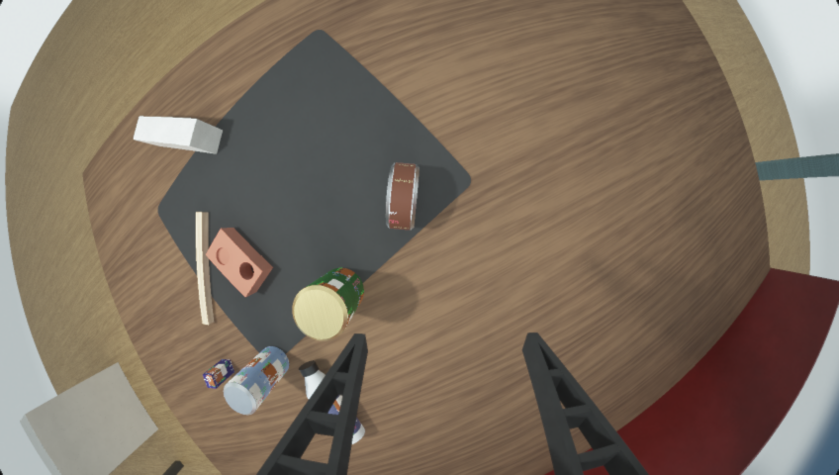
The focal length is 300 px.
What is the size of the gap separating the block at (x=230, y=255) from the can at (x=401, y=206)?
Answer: ~19.5 centimeters
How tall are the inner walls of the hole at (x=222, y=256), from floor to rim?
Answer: ~0.6 centimeters
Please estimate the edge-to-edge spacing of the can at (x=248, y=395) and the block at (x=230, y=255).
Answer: ~9.3 centimeters
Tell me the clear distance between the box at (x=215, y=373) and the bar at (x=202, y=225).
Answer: ~7.4 centimeters
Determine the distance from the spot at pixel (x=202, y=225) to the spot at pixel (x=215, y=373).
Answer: ~24.9 centimeters
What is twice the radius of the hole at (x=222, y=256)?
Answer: ~2.7 centimeters
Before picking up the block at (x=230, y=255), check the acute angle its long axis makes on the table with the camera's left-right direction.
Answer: ~41°
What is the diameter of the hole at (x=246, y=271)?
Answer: ~2.7 centimeters
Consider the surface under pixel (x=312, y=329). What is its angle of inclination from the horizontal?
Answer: ~1°
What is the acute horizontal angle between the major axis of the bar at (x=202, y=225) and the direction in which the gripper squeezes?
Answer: ~88°
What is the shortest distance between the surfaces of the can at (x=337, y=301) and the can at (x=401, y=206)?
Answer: ~8.5 centimeters
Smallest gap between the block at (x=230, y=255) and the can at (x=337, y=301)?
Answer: ~8.4 centimeters
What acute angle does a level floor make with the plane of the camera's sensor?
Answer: ~4°
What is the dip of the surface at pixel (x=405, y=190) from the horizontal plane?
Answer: ~6°
